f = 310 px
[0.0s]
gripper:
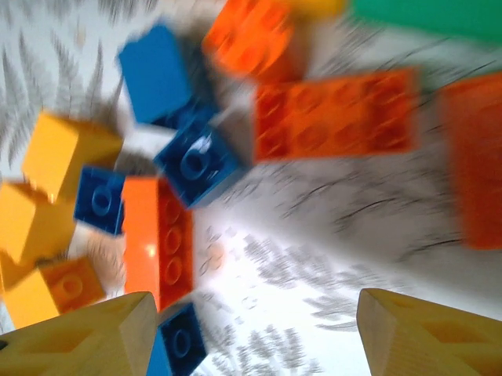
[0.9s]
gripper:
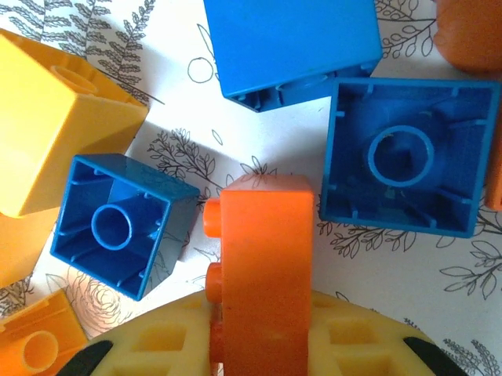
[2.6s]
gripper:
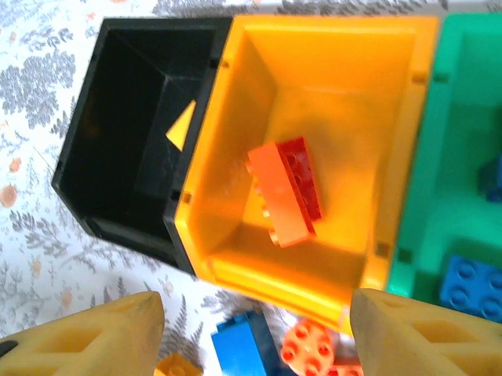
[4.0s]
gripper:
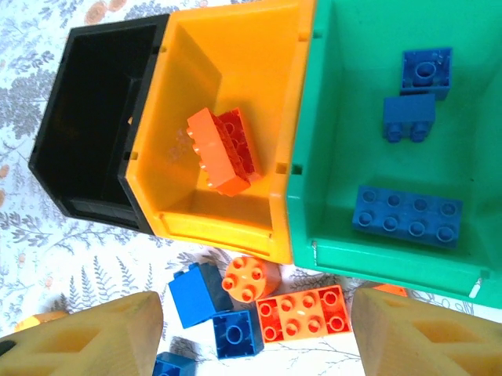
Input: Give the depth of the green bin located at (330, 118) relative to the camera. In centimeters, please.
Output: 21.5 cm from the camera.
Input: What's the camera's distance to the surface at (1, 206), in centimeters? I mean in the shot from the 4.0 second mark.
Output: Estimated at 40.1 cm.
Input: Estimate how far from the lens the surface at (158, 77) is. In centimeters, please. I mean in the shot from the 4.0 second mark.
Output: 23.3 cm from the camera.
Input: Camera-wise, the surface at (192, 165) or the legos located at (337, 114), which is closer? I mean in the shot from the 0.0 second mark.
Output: The legos located at (337, 114) is closest.
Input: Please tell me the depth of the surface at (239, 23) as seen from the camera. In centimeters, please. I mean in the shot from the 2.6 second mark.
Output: Roughly 19.5 cm.
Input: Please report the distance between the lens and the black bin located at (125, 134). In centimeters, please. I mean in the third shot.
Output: Its depth is about 27.8 cm.
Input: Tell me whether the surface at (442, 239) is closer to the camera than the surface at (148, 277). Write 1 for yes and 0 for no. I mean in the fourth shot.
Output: 1
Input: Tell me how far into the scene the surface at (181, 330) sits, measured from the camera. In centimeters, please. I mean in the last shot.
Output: Around 26.7 cm.
